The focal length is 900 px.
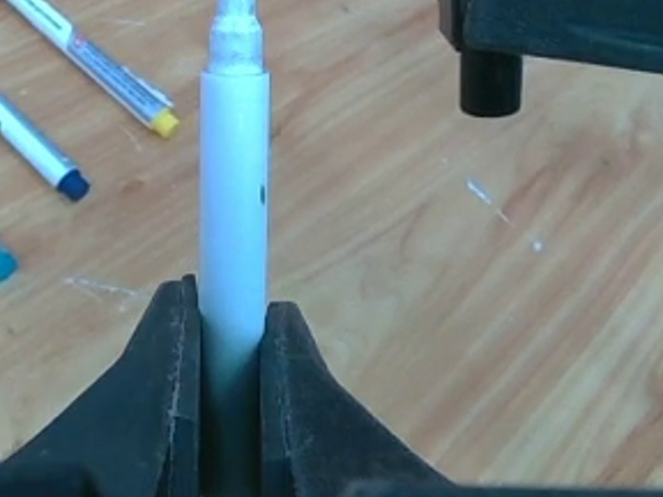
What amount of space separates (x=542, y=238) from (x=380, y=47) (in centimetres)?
10.9

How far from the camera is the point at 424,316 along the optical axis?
34.4cm

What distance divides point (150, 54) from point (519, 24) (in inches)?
10.48

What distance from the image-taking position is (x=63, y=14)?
353mm

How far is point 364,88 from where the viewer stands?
38.9 cm

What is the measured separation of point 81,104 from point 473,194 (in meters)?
0.16

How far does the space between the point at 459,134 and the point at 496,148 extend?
0.02 meters

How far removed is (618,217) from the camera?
1.316 ft

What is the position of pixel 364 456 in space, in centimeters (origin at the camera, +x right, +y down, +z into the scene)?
(0.3, 1.9, 8.5)

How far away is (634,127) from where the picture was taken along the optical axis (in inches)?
17.07

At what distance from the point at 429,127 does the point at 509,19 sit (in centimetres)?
27.6

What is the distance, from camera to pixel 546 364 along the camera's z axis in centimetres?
35.2

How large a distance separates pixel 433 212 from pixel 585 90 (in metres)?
0.12

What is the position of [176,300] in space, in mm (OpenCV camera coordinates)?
(-23, 7, 129)

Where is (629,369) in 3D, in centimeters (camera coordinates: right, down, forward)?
(11.5, 4.7, 36.4)

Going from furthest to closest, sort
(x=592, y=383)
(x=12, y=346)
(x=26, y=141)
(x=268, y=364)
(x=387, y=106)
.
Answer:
(x=387, y=106) > (x=592, y=383) > (x=26, y=141) > (x=12, y=346) > (x=268, y=364)

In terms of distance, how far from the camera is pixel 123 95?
13.25 inches

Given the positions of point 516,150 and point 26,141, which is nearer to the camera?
point 26,141

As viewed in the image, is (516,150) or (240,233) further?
(516,150)

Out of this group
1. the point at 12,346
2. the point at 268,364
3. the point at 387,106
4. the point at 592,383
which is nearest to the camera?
the point at 268,364

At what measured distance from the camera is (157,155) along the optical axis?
0.34 meters

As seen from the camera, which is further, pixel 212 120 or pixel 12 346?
pixel 12 346

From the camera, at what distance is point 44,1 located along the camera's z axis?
0.34 meters
